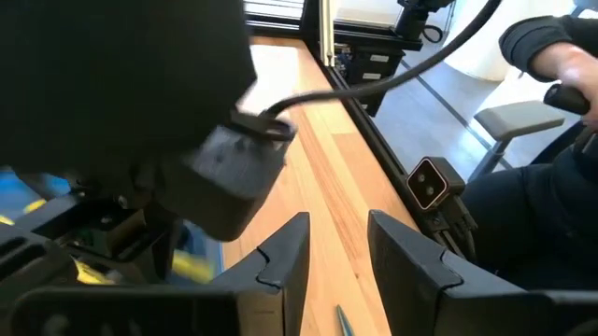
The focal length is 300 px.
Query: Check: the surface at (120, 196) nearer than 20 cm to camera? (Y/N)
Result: Y
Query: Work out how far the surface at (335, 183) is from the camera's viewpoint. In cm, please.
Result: 34.3 cm
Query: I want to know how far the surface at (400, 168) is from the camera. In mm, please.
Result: 376 mm
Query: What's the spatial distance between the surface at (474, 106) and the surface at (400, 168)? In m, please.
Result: 2.264 m
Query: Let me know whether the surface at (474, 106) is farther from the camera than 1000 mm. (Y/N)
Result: Y
